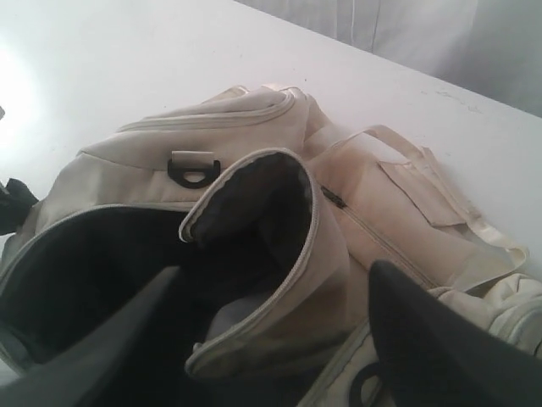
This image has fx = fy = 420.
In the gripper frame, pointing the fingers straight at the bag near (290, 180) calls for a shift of 0.7 in right and 1.3 in down.
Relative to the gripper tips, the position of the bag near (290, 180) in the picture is higher.
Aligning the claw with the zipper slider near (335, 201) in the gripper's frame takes 3.1 in right and 4.4 in down.
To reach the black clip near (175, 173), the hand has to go left.
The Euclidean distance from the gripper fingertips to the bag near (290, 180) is 8.2 in.
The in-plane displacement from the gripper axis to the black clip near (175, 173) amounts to 3.3 in left and 1.9 in down.
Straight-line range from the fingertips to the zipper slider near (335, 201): 14.9 in.
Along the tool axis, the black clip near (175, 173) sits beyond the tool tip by 10.4 in.
